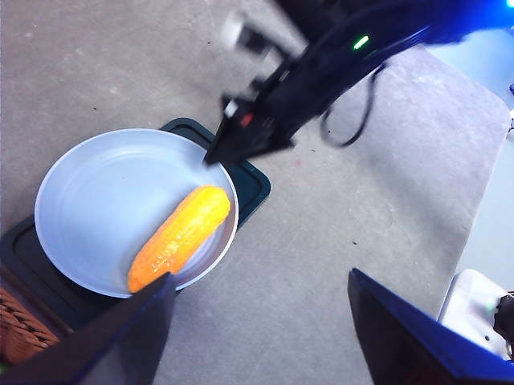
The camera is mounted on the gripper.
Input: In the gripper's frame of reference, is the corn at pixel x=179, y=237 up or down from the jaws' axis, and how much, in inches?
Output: 3.7 down
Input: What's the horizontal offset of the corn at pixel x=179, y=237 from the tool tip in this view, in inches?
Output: 3.3 to the left
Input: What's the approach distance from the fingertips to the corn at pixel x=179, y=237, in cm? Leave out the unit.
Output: 21.5
